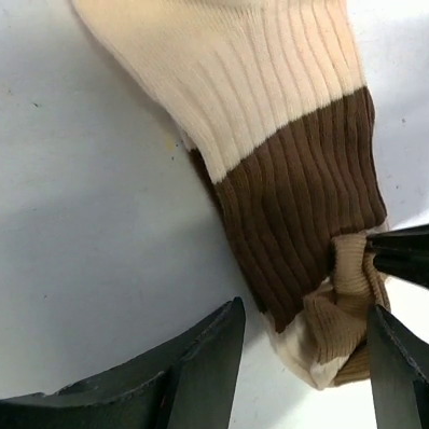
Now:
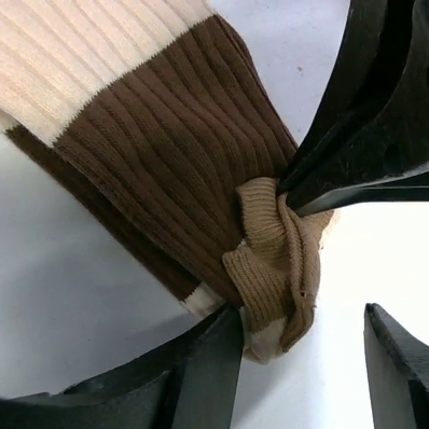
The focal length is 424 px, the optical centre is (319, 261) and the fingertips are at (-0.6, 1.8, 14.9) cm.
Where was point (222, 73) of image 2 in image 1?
[350, 135]
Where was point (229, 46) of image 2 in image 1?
[364, 114]
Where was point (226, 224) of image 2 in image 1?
[313, 265]
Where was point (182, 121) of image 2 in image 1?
[305, 173]
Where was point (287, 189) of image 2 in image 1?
[377, 253]
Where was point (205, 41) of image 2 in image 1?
[350, 108]
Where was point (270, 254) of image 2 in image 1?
[350, 304]
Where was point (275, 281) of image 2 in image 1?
[349, 327]
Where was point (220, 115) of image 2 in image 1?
[334, 170]
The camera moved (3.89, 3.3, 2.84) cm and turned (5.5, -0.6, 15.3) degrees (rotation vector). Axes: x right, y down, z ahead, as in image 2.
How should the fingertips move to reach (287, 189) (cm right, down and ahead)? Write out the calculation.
In image 1: (377, 253)
Lens distortion: small
Corrected for the turn = (377, 253) rotated by (-5.5, 0.6, -15.3) degrees = (383, 278)
Parallax in x = 383 - 287 = 96 px
Pixels from centre = 383 - 319 = 64 px
Depth = (focal length * move right - pixels from centre * move ahead) / parallax = (424 * 3.89 - 64 * 2.84) / 96 = (1649.36 - 181.76) / 96 = 1467.6 / 96 = 15.3 cm
Right of the camera = (x - centre x) * depth / focal length = (287 - 319) * 15.3 / 424 = -1.2 cm
Down from the camera = (y - centre y) * depth / focal length = (189 - 261) * 15.3 / 424 = -2.6 cm
Offset = (right, down, depth) - fingertips = (-1.2, -2.6, 15.3) - (-0.6, 1.8, 14.9) = (-0.6, -4.4, 0.4) cm
Between the fingers? no
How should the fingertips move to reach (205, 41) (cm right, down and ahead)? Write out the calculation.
In image 1: (350, 108)
Lens distortion: small
Corrected for the turn = (350, 108) rotated by (-5.5, 0.6, -15.3) degrees = (318, 149)
Parallax in x = 318 - 205 = 113 px
Pixels from centre = 318 - 319 = -1 px
Depth = (focal length * move right - pixels from centre * move ahead) / parallax = (424 * 3.89 - (-1) * 2.84) / 113 = (1649.36 - (-2.84)) / 113 = 1652.2 / 113 = 14.6 cm
Right of the camera = (x - centre x) * depth / focal length = (205 - 319) * 14.6 / 424 = -3.9 cm
Down from the camera = (y - centre y) * depth / focal length = (41 - 261) * 14.6 / 424 = -7.6 cm
Offset = (right, down, depth) - fingertips = (-3.9, -7.6, 14.6) - (-0.6, 1.8, 14.9) = (-3.3, -9.4, -0.3) cm
Between the fingers? no
